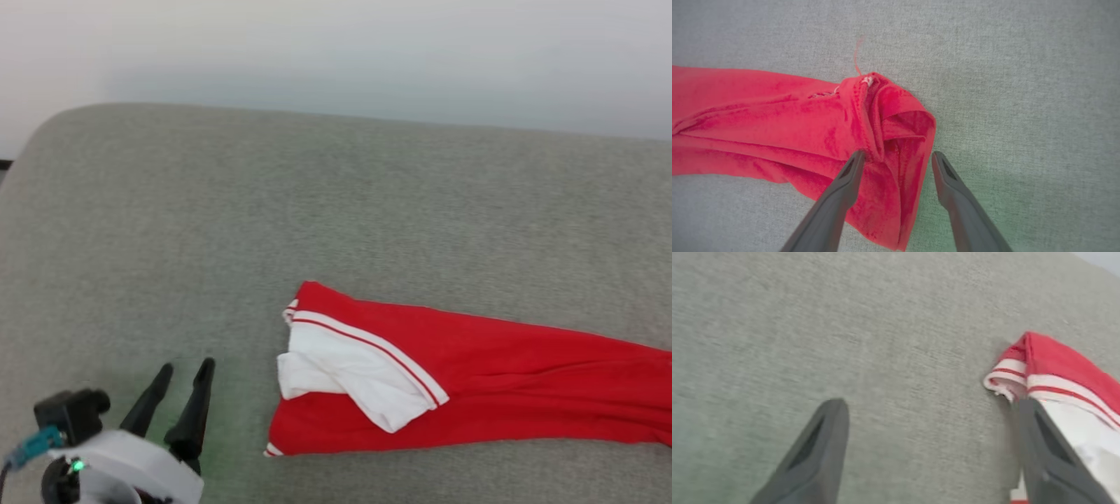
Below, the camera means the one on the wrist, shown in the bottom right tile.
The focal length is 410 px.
**Is the surface at 1109,335 at a shallower depth than the surface at 987,326? Write 1 for yes and 0 for no.**
0

**Camera-to-surface at 883,501 range, in millimetres? Leave out the unit.**
167

**The surface at 712,484 nearer to the lens than the surface at 908,479? Write 1 for yes and 0 for no.**
1

**How far from the camera would you say the surface at 803,342 is, in millimetres? Leave out the unit.**
197

**Given 110 millimeters, is the surface at 903,269 nearer the camera than that? Write 1 for yes and 0 for no.**
0

**Please estimate how far the surface at 908,479 lies from the surface at 803,342. Give it in millimetres. Leave out the unit.**
80

**How far does the surface at 883,501 sit from the surface at 1109,335, in millimetres? Leave out the unit.**
235

